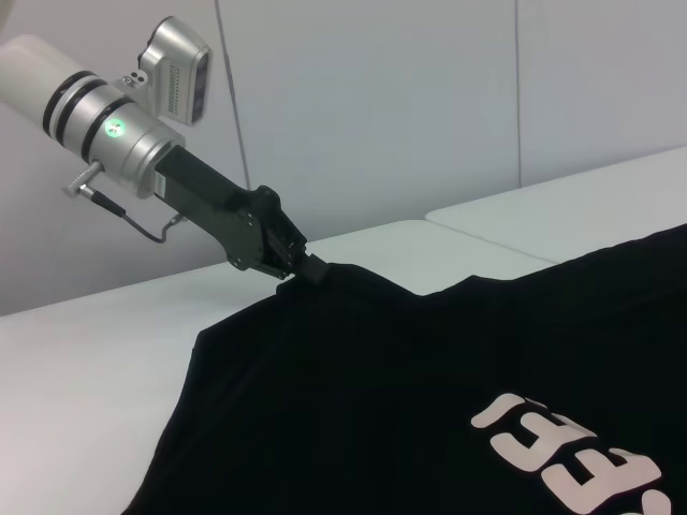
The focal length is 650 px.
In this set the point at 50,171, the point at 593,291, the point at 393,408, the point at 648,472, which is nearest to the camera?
the point at 648,472

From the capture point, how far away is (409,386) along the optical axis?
0.418 m

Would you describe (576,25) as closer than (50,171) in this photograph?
No

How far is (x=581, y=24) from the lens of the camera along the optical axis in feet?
3.005

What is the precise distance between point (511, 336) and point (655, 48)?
0.709 metres

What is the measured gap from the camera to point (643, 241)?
62.8cm

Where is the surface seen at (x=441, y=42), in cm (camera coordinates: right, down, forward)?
(11.8, -27.9, 84.4)

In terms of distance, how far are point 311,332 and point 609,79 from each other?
27.90 inches

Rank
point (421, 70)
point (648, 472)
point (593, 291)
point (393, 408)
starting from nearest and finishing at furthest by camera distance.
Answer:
point (648, 472), point (393, 408), point (593, 291), point (421, 70)

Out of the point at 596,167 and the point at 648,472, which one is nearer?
the point at 648,472

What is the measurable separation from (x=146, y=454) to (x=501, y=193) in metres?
0.639

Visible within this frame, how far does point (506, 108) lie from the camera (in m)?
0.908

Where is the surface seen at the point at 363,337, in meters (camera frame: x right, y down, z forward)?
(0.010, 0.057, 0.468)

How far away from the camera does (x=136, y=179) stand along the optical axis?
19.48 inches

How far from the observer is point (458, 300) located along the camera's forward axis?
520 millimetres

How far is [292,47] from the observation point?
2.522ft

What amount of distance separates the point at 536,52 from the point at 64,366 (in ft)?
2.352

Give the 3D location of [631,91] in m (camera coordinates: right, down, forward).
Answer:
(0.420, -0.249, 0.980)

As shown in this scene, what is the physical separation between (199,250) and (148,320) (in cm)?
20.0

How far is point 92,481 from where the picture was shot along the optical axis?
0.370m

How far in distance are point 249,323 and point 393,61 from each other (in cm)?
46.5

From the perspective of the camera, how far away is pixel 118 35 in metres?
0.693
